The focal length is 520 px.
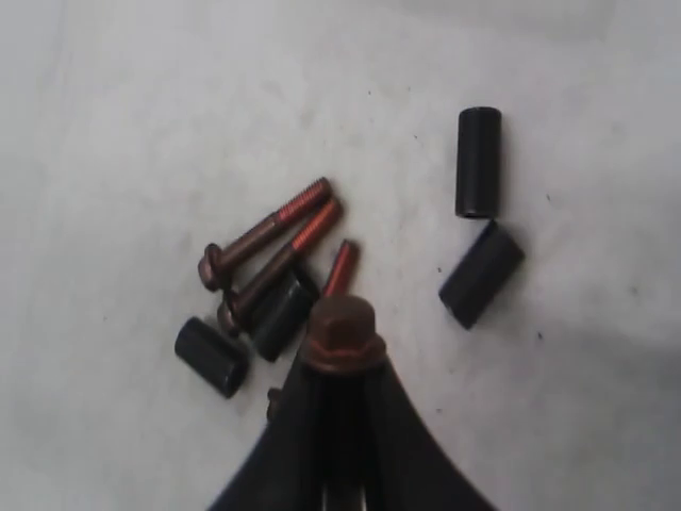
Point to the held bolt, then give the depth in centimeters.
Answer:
[341,333], 10.8 centimeters

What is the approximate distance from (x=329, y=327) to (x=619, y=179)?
0.15m

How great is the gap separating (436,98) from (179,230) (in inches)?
5.42

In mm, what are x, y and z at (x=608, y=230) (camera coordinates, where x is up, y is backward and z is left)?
(0, -202, -97)

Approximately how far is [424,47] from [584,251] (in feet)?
0.35

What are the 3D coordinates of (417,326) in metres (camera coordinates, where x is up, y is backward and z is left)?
(-0.040, -0.220, -0.026)

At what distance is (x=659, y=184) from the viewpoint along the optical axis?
0.20 metres

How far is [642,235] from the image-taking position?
19.9 cm

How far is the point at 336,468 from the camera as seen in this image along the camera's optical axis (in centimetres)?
10.8

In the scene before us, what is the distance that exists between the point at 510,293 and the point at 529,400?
4.2 centimetres

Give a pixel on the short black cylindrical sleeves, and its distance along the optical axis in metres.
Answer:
[479,161], 0.205 metres

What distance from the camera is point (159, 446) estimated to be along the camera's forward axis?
252mm

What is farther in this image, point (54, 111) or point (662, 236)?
point (54, 111)

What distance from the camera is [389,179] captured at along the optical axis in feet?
0.75

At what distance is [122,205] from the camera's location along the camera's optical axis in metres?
0.27

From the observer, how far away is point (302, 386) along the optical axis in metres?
0.10

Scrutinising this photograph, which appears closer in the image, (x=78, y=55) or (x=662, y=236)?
(x=662, y=236)

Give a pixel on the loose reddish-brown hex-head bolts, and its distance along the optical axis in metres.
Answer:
(260,246), 0.239 metres

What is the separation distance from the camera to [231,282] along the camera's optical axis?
24.5 cm
